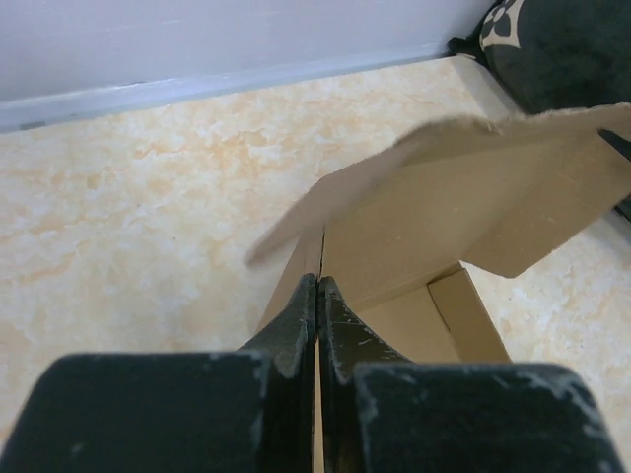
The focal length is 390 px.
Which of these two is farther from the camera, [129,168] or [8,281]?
[129,168]

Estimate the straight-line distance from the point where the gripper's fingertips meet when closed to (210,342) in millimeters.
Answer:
295

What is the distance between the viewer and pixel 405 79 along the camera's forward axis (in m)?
0.609

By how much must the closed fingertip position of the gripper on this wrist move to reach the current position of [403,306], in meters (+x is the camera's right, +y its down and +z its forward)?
(0.090, 0.057, 0.271)

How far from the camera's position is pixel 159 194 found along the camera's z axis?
0.455 metres

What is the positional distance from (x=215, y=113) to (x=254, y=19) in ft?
0.421

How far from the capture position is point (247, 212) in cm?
46.9

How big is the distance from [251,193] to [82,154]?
0.205 metres

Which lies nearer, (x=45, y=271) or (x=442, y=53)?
(x=45, y=271)

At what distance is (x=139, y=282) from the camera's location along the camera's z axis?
41.3 centimetres

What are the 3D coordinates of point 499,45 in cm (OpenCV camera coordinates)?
(27.7, -29.7, 59.1)

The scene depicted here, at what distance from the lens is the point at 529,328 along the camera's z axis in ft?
1.591

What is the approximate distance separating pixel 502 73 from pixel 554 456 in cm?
70.5

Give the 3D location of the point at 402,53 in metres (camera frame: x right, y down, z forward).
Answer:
(0.135, -0.303, 0.631)

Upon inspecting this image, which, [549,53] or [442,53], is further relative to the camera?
[442,53]

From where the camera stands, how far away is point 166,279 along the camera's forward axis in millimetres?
420

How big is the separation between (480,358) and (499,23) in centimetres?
50.4

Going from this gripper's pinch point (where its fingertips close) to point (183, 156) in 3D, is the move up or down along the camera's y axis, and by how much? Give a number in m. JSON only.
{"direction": "up", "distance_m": 0.121}

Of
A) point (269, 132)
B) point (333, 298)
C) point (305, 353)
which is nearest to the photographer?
point (305, 353)

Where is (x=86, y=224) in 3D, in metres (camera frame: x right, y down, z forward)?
(-0.261, -0.014, 0.425)

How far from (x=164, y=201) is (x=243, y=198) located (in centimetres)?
9.2

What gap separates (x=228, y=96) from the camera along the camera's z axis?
0.528 metres

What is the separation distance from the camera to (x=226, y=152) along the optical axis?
1.623ft

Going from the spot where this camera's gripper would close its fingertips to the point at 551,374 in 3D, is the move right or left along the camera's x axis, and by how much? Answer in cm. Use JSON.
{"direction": "right", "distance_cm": 1.9}

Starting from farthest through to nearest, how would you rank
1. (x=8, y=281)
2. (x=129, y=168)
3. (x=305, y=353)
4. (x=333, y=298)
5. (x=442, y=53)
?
1. (x=442, y=53)
2. (x=129, y=168)
3. (x=8, y=281)
4. (x=333, y=298)
5. (x=305, y=353)

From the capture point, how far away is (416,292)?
0.429 metres

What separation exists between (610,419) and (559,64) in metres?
0.457
